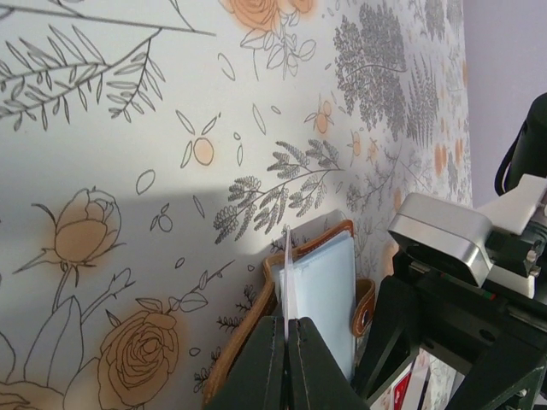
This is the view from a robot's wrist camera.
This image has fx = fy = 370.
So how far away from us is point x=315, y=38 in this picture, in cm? 19.1 cm
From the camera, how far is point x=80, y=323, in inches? 3.6 in
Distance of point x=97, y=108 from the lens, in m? 0.094 m
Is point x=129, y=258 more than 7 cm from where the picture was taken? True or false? true
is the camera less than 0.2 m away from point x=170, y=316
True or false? true
